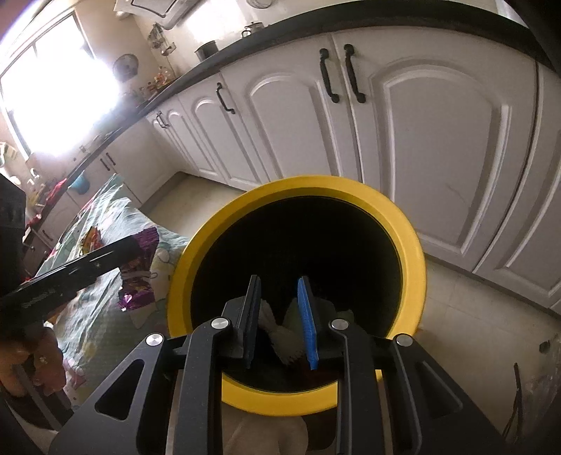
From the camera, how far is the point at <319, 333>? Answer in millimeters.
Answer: Around 75 mm.
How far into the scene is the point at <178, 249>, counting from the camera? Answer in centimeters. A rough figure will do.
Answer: Around 26 cm.
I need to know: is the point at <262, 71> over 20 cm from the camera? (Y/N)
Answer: Y.
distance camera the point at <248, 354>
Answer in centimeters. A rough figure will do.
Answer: Around 7 cm.
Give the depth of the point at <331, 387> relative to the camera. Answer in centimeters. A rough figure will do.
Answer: Around 12 cm.
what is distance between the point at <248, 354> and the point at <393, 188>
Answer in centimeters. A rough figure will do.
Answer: Around 53 cm.
